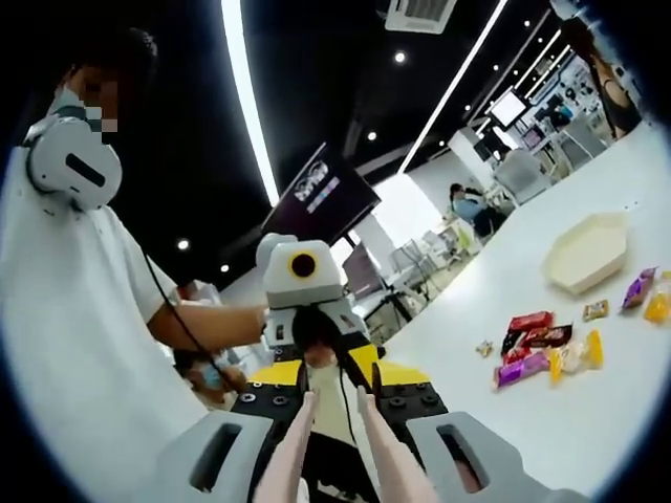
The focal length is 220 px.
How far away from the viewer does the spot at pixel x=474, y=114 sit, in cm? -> Depth: 433.1 centimeters.
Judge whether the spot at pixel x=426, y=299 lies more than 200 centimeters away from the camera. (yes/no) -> yes
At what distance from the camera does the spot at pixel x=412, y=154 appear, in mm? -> Depth: 4666 millimeters.
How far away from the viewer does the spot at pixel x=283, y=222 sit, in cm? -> Around 108.4 centimeters.
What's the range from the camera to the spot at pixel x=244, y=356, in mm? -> Close to 2982 millimeters.
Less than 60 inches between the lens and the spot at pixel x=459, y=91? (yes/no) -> no
